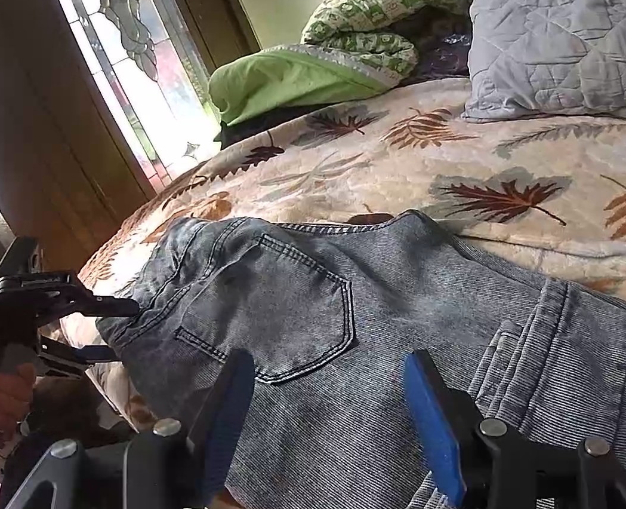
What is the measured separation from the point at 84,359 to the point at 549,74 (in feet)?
2.158

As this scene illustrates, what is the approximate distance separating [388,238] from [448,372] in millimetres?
133

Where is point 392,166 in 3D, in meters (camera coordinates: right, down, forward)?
(0.099, -0.111, 0.446)

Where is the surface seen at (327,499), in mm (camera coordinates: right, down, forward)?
(6, 124, 157)

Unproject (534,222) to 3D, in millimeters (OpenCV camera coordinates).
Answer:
(191, -28, 274)

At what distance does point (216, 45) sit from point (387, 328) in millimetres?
1212

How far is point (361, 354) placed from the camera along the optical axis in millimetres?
219

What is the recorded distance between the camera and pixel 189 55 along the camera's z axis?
1.026m

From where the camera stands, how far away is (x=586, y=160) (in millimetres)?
316

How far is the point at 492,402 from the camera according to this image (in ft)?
0.517

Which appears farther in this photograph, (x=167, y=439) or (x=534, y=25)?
(x=534, y=25)

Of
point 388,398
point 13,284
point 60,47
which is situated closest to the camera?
point 388,398

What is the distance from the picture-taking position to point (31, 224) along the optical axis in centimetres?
77.9

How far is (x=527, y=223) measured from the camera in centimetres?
27.7

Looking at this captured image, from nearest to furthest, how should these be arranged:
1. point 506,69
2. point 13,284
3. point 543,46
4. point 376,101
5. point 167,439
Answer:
point 167,439
point 13,284
point 543,46
point 506,69
point 376,101

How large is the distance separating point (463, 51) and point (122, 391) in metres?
0.810

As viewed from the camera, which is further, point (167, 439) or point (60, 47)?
point (60, 47)

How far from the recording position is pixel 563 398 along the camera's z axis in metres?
0.140

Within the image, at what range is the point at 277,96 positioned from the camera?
2.222 ft

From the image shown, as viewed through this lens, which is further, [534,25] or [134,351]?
[534,25]

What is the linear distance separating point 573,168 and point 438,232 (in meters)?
0.200

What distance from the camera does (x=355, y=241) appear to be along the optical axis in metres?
0.320

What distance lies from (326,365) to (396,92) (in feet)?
1.918
